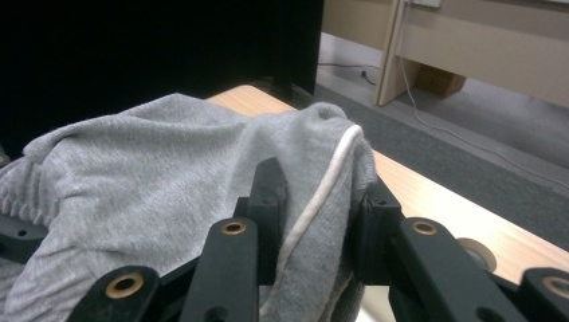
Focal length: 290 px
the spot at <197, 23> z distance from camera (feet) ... 3.7
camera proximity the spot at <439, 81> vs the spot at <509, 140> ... spot at <509, 140>
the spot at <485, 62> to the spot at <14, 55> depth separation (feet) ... 1.7
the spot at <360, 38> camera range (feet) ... 5.6
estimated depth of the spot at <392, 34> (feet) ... 5.0
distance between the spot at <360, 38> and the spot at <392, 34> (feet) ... 0.7
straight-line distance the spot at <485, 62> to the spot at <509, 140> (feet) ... 1.6
